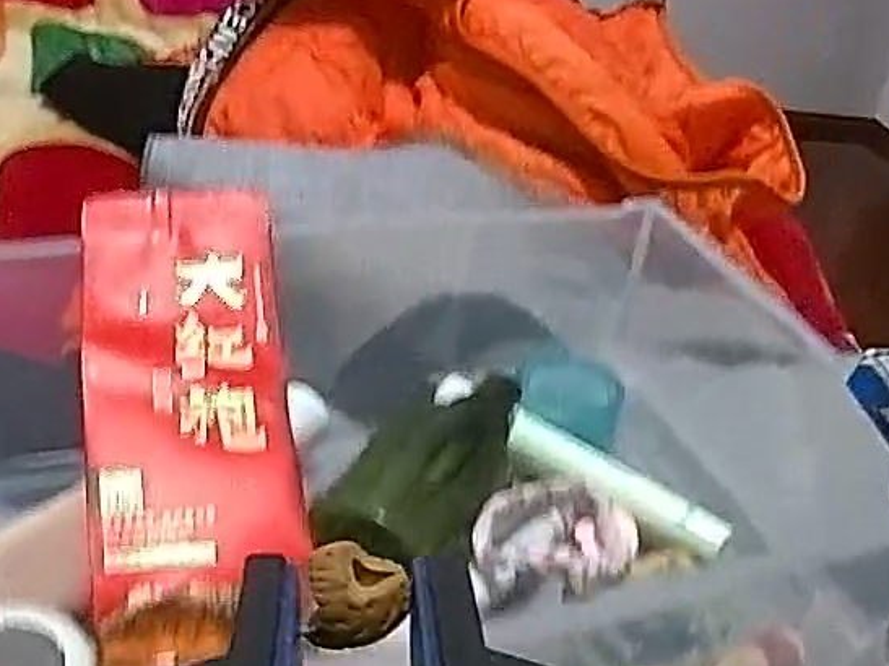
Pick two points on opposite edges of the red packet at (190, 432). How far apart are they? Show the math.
True size ≈ 5.2 cm
Endpoints: (85, 438), (288, 428)
Size in pixels = √((288 - 85)² + (438 - 428)²) = 203 px
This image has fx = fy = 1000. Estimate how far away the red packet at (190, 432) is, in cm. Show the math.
Depth = focal length × true size / size in pixels = 1000 × 5.2 / 203 = 25.6 cm
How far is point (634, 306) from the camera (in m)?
0.35
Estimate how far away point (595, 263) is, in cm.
33.6
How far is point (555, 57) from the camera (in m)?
0.53
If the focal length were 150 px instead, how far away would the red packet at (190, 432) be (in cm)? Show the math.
Depth = focal length × true size / size in pixels = 150 × 5.2 / 203 = 3.8 cm
